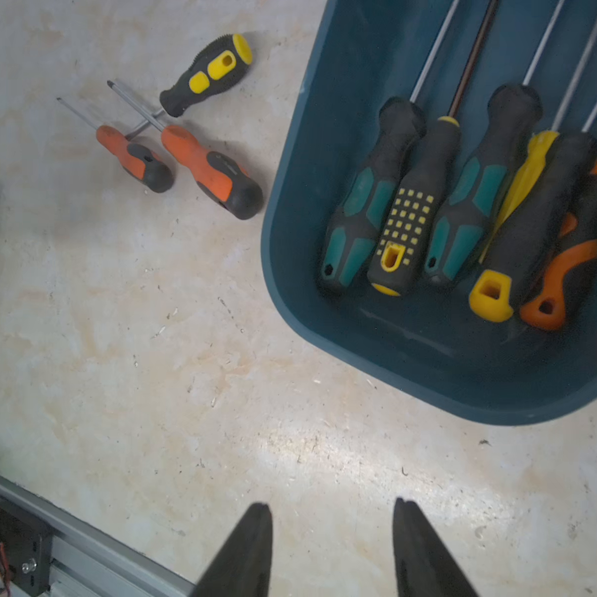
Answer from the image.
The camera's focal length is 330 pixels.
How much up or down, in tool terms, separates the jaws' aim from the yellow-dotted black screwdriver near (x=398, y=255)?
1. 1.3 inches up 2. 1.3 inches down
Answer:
1
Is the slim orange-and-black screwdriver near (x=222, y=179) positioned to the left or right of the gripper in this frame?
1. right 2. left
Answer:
2
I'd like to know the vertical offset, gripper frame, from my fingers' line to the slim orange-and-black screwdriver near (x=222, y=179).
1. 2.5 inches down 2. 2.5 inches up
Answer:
2
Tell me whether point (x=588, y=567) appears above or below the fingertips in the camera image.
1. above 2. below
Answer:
2
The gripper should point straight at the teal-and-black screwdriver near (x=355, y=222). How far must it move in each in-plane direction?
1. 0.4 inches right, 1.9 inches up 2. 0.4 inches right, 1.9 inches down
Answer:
1
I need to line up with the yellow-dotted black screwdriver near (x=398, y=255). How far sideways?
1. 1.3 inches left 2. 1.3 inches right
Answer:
2
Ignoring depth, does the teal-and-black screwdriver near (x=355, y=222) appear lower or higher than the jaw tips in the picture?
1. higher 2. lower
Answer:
1
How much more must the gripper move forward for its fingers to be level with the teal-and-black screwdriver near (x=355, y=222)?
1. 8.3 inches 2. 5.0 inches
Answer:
2
